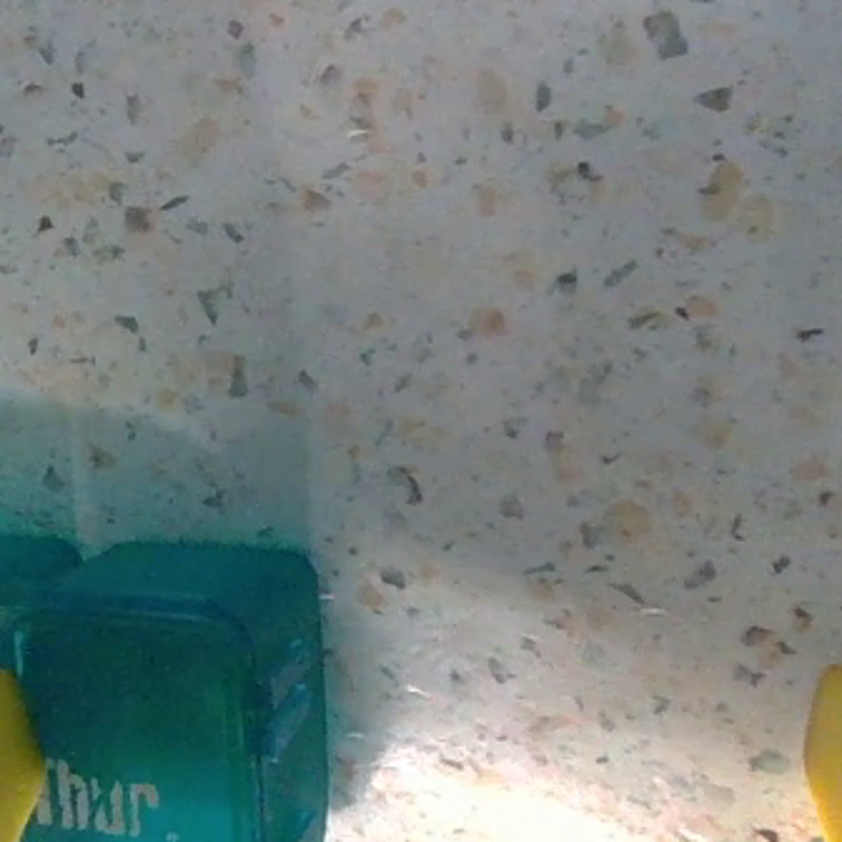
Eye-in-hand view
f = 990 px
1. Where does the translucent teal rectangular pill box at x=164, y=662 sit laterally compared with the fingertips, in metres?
Estimate: 0.024 metres to the left.
